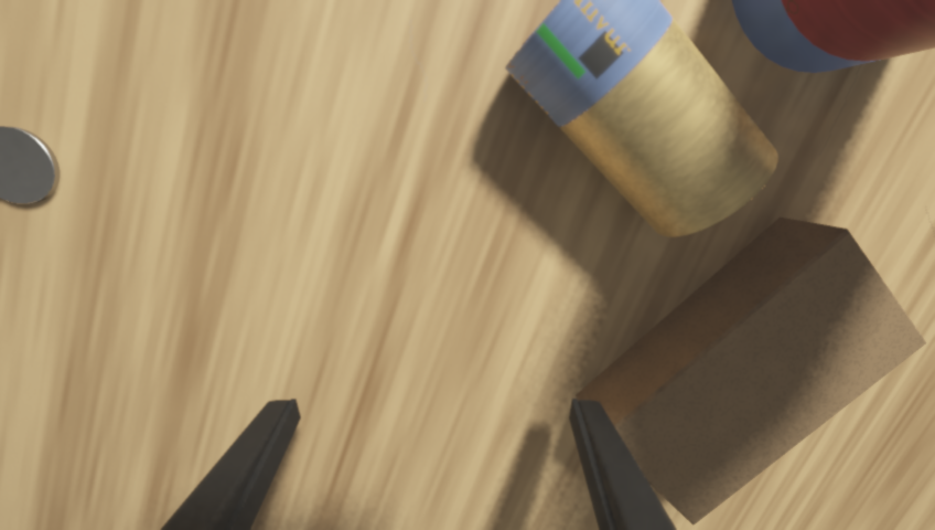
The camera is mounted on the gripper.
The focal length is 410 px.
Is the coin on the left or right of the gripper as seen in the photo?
left
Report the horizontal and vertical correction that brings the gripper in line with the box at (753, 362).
90mm right, 14mm up
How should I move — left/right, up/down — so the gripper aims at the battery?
48mm right, 80mm up
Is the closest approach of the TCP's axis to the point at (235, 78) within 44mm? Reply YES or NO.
NO
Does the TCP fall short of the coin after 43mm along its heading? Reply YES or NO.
NO
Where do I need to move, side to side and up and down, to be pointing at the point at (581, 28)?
33mm right, 96mm up
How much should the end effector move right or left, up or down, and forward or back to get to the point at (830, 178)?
123mm right, 56mm up, 40mm forward
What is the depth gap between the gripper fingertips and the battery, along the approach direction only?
approximately 7mm
